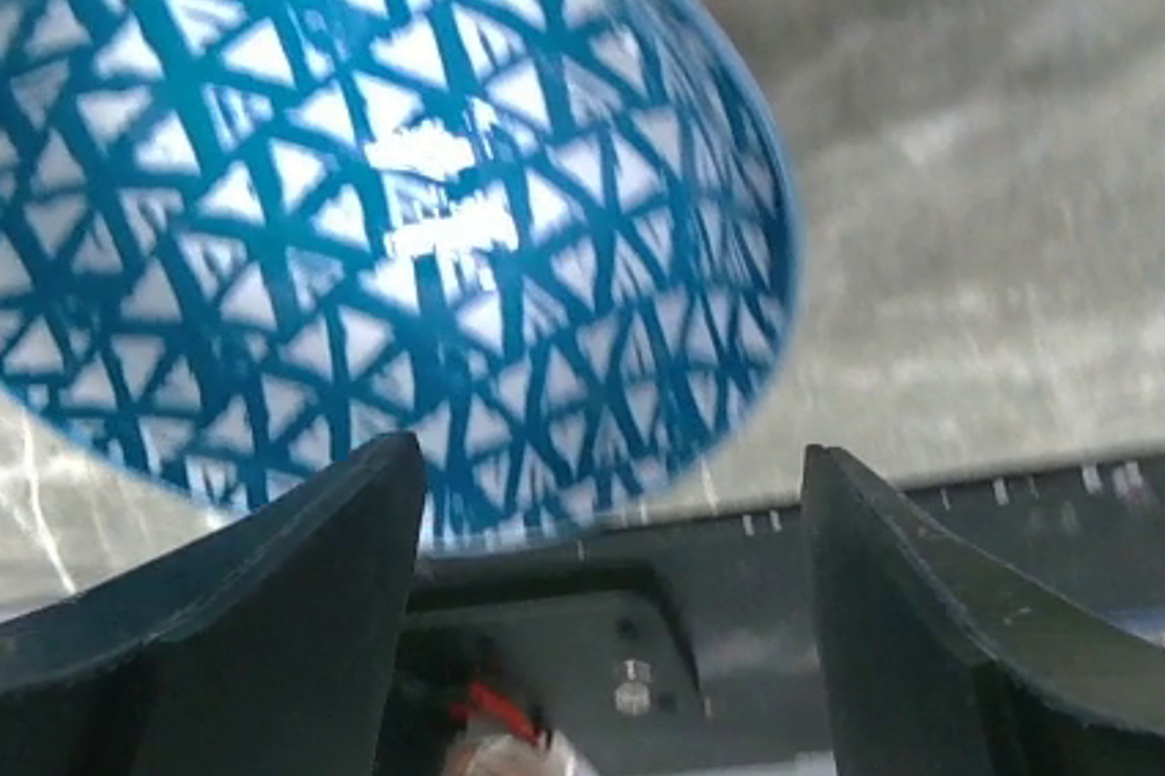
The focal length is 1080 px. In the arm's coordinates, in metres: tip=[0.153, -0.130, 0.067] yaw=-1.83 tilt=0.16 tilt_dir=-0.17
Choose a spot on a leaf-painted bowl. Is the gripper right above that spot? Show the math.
Leaf-painted bowl: at (280, 130)
Going straight down, the gripper lands at: (619, 316)
Offset right in the image ≈ -0.056 m
Offset up in the image ≈ 0.022 m
Image right, in the arm's axes = (cos(yaw), sin(yaw)) = (cos(-1.83), sin(-1.83)) = (-0.256, -0.967)
Image up, in the arm's axes = (-sin(yaw), cos(yaw)) = (0.967, -0.256)
Move = offset right × image right + offset up × image up = -0.056 × (-0.256, -0.967) + 0.022 × (0.967, -0.256) = (0.036, 0.049) m
Goal = tip + move = (0.153, -0.130) + (0.036, 0.049) = (0.189, -0.081) m
Length of the move = √(0.036² + 0.049²) = 0.061 m
Lined up (within 0.02 m)? 0.061 ≥ 0.02, so no
